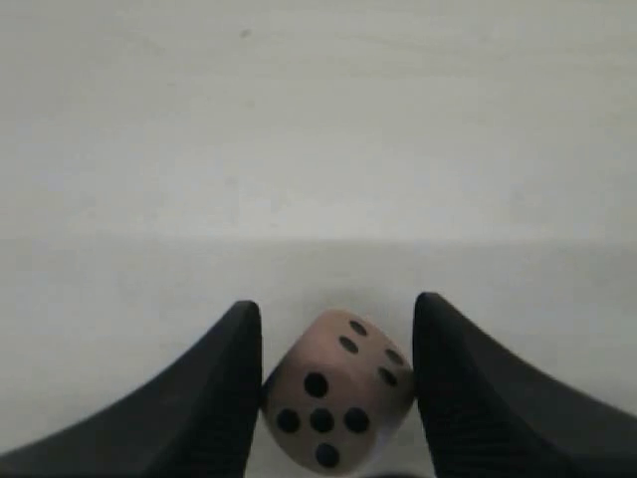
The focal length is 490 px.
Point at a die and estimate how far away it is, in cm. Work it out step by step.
Position in the image: (339, 392)
Edges: (287, 453), (387, 337)
Apparent span = sqrt((387 - 287)^2 + (453 - 337)^2) = 153 px
True span: about 3.5 cm
Distance from the camera = focal length * true span / apparent span = 490 * 3.5 / 153 = 11.2 cm
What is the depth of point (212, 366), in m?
0.084
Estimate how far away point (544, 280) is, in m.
0.183
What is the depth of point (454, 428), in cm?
8.4
